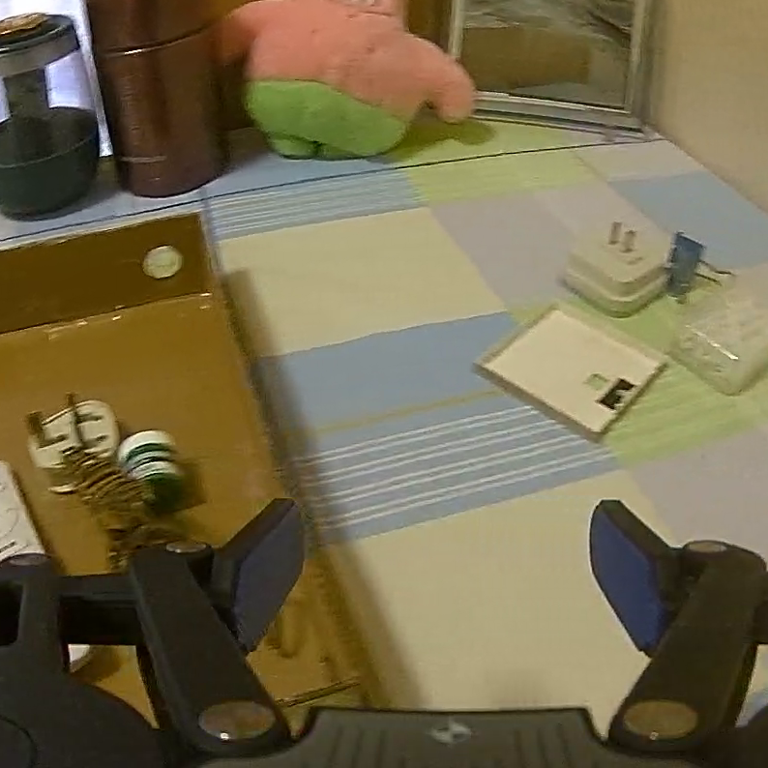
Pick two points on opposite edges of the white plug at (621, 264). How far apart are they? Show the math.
True size: about 6.5 cm
Endpoints: (583, 238), (662, 291)
Size in pixels = sqrt((662 - 583)^2 + (291 - 238)^2) = 95 px
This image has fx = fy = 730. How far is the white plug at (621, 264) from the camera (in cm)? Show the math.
Depth = focal length * true size / size in pixels = 730 * 6.5 / 95 = 49.9 cm
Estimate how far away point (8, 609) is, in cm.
7.9
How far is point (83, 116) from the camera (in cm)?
54.4
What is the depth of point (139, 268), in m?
0.449
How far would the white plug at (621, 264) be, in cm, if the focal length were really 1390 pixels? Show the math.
Depth = focal length * true size / size in pixels = 1390 * 6.5 / 95 = 95.1 cm
